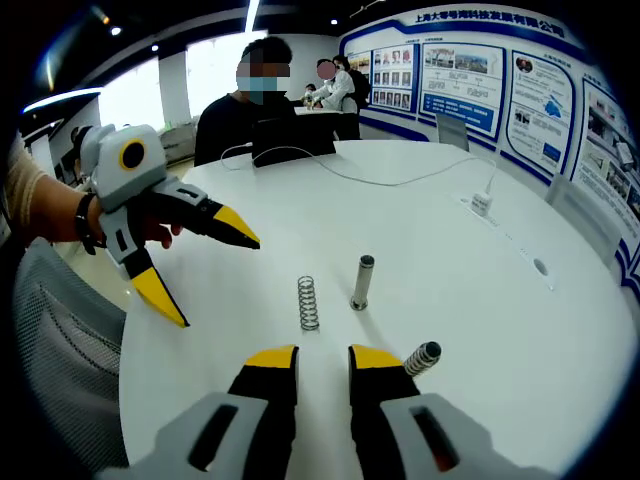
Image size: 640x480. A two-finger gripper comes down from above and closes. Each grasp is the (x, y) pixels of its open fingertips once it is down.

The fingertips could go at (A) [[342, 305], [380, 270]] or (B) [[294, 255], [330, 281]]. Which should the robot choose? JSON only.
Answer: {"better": "A", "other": "misses"}

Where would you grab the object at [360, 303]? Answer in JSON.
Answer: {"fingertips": [[342, 281], [382, 289]]}

